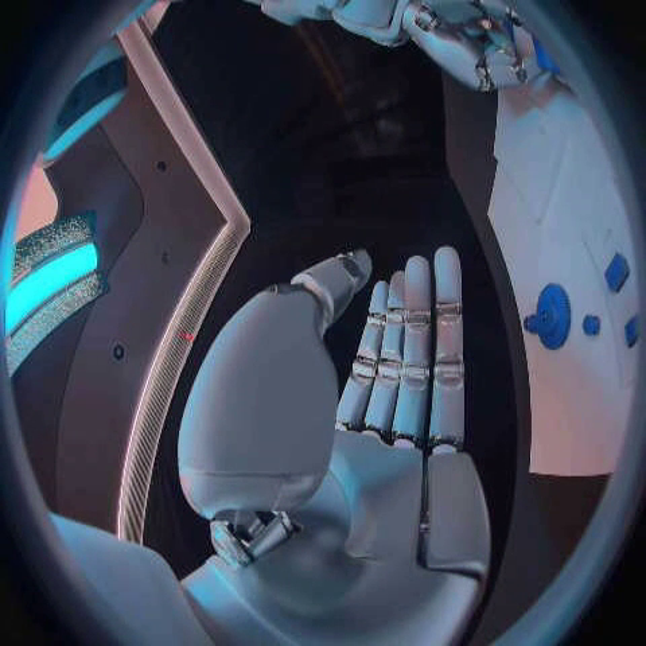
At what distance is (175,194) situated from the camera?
1.04 m

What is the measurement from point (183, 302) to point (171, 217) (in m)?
0.56

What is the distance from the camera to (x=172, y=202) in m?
1.03

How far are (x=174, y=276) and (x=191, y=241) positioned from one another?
0.922ft

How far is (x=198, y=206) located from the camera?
48.51 inches

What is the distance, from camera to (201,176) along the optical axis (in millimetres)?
1221

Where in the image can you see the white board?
(565, 189)

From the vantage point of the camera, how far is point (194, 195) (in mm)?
1188

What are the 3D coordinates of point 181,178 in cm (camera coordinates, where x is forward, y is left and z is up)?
(105.4, 120.5, 97.6)

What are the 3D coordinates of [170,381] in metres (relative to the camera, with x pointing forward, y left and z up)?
(1.015, 1.121, -0.333)

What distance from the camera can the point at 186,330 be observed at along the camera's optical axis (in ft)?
3.70

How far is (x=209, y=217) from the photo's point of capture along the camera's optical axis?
52.31 inches

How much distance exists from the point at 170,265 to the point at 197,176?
2.317ft

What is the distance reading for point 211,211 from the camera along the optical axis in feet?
4.42
